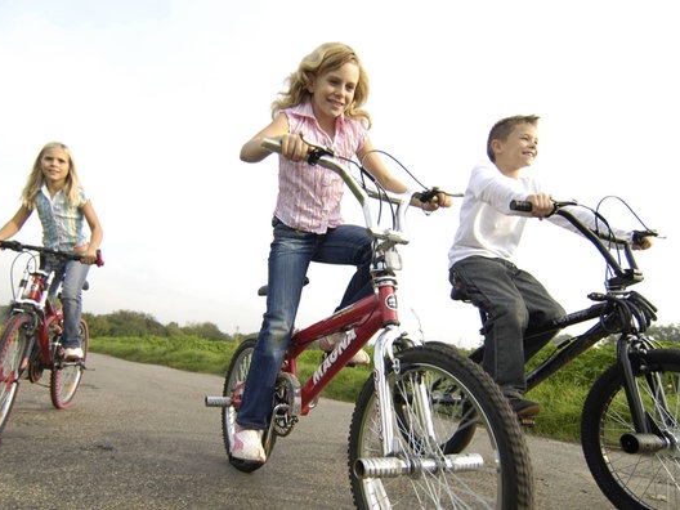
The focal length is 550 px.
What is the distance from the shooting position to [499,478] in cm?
165

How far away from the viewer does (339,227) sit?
9.92ft

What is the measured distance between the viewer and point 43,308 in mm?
4032

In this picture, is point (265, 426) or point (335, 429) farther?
point (335, 429)

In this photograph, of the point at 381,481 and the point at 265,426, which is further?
the point at 265,426

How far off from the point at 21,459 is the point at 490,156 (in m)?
3.26

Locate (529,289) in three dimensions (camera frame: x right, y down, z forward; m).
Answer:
(1.05, 0.19, 3.15)

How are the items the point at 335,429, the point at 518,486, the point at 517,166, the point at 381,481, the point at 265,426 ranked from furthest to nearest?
the point at 335,429, the point at 517,166, the point at 265,426, the point at 381,481, the point at 518,486

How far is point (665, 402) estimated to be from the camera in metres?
2.43

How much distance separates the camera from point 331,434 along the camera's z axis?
13.7ft

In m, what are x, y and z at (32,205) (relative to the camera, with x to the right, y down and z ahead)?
(-2.67, -0.43, 4.68)

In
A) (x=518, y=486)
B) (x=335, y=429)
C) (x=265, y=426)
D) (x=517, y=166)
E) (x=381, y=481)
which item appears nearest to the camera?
(x=518, y=486)

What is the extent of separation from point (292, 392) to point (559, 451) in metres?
2.36

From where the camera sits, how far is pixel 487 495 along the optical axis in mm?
2028

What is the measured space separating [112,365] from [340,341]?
8.65 m

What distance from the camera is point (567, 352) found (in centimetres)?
291

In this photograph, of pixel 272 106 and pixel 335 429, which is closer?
pixel 272 106

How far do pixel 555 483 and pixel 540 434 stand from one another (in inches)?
81.4

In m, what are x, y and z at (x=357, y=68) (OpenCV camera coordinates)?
(0.09, -0.98, 2.94)

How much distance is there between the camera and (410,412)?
203cm

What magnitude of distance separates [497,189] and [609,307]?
763mm

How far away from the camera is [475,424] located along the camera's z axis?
6.25 feet

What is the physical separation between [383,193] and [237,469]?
1728 mm
